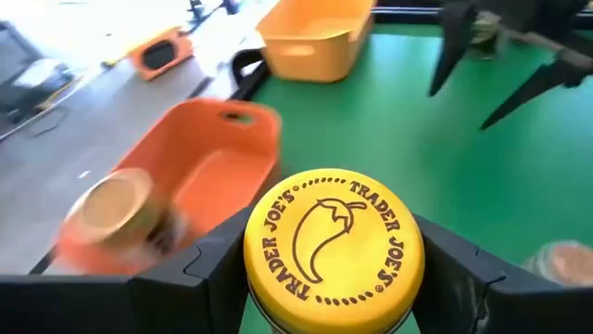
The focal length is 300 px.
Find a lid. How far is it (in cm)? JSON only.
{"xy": [334, 250], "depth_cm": 7.6}
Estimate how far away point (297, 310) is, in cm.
6.7
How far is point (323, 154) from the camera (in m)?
0.35
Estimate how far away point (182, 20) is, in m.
2.65
